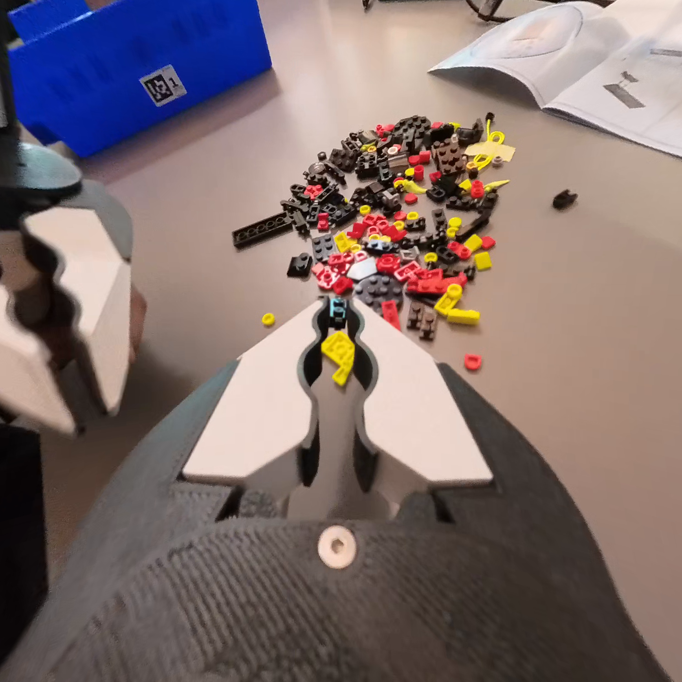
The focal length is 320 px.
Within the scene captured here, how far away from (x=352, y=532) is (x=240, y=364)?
5.7 centimetres

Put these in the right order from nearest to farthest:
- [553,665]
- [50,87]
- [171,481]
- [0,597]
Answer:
[553,665], [171,481], [0,597], [50,87]

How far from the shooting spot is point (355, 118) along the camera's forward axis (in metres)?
0.30

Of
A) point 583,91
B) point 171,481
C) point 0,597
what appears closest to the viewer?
point 171,481

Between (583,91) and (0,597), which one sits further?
(583,91)

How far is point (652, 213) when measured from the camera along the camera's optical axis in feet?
0.61

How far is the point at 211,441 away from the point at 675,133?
324 millimetres

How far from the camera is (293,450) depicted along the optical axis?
70 millimetres

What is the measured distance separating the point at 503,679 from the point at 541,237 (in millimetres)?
213

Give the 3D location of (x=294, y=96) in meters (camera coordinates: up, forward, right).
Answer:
(0.274, 0.342, -0.052)

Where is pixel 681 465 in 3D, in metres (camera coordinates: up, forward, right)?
(-0.050, 0.132, 0.138)

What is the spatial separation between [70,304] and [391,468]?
116mm

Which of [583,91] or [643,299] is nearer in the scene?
[643,299]

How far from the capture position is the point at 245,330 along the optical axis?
0.690 feet

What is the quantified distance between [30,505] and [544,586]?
264 millimetres

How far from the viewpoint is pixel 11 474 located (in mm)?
200

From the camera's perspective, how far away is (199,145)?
33.7 cm

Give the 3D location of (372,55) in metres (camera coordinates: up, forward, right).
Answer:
(0.325, 0.346, 0.035)

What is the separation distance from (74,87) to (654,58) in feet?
1.74

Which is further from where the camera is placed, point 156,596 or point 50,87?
point 50,87

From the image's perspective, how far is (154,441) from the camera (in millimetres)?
71

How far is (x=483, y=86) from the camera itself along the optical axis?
10.84 inches

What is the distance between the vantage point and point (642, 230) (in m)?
0.18
